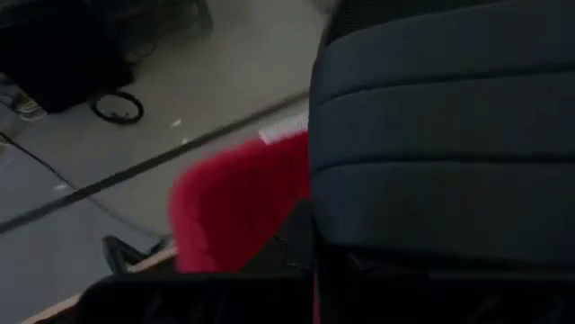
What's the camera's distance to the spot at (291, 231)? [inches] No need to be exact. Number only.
3
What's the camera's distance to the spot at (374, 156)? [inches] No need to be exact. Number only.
3
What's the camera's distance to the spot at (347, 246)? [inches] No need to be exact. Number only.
3
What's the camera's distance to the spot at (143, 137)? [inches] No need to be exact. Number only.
68
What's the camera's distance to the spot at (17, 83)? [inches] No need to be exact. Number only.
65
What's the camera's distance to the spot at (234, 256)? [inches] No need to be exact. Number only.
11
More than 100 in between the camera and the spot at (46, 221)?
no
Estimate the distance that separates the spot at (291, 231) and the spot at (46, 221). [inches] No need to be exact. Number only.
75
